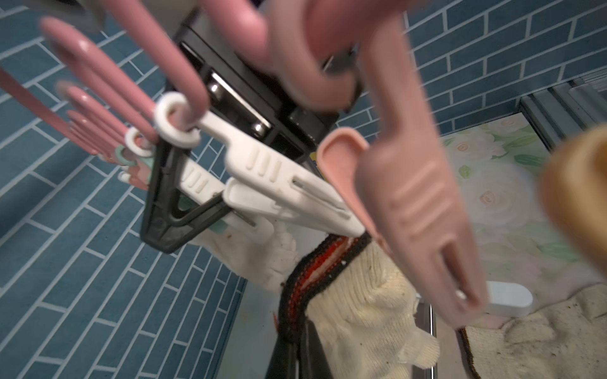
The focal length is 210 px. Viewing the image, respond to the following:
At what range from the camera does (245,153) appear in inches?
3.27

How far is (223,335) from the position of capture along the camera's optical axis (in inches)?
22.80

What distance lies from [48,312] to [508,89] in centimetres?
97.9

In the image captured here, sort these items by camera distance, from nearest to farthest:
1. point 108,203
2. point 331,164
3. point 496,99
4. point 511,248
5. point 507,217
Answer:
point 331,164 < point 511,248 < point 507,217 < point 108,203 < point 496,99

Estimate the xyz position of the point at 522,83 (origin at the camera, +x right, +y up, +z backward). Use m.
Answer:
(0.509, 0.253, -0.480)

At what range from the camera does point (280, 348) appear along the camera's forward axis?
73 millimetres

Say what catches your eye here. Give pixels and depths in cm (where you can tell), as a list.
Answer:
- pink clip (420, 213)
- held glove (361, 295)
- white clip (283, 183): 8.4 cm

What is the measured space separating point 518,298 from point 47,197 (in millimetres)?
731

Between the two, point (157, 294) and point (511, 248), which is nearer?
point (511, 248)

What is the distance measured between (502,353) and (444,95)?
1.703ft

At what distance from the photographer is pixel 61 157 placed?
38.1cm

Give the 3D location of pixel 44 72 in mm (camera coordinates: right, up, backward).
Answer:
(-454, 223, -383)

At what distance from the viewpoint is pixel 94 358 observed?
358 mm

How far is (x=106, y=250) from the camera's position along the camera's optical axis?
0.40 metres

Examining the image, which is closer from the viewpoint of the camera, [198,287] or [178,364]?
[178,364]

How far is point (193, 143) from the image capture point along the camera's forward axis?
85 mm

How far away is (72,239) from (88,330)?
0.15m

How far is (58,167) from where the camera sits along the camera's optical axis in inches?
14.76
